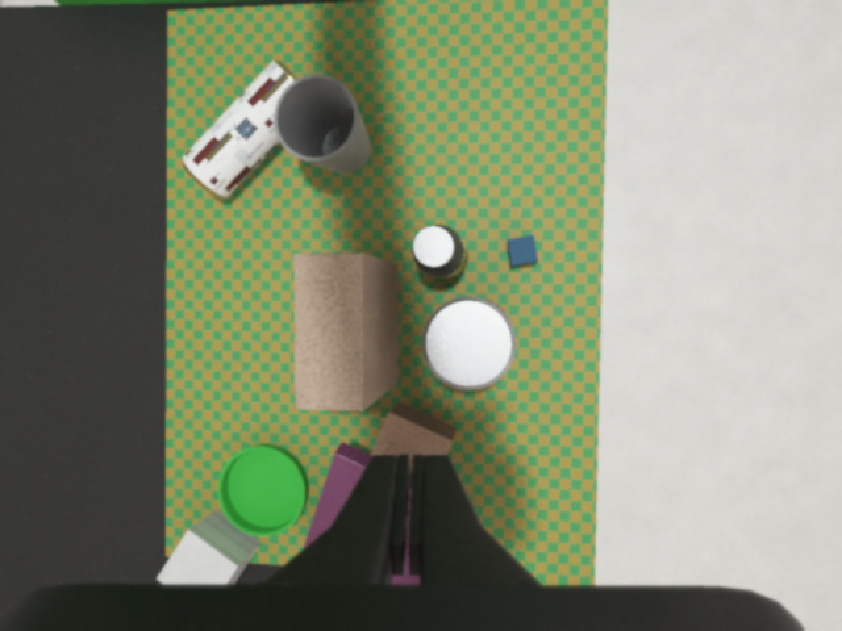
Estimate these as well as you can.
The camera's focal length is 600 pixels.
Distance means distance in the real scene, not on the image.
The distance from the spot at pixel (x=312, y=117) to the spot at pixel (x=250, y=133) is 0.059 metres.
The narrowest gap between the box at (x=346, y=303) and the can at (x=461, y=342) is 0.037 metres.
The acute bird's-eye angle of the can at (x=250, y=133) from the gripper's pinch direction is 43 deg.
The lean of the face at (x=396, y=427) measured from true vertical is 90 deg.
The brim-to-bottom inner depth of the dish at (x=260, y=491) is 0.014 metres.
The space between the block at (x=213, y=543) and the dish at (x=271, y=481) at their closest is 0.006 metres.
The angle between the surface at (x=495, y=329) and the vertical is 90 deg.
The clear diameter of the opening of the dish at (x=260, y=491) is 0.082 metres.
